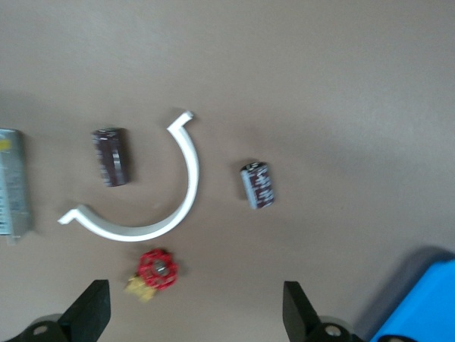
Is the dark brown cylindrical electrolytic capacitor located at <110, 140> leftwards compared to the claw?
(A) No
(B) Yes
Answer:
B
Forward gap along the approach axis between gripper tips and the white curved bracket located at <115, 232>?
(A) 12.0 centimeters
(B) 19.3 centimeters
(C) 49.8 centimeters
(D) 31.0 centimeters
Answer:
B
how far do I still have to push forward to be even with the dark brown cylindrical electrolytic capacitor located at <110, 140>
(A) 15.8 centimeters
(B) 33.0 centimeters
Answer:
A
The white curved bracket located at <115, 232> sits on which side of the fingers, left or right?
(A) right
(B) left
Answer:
B
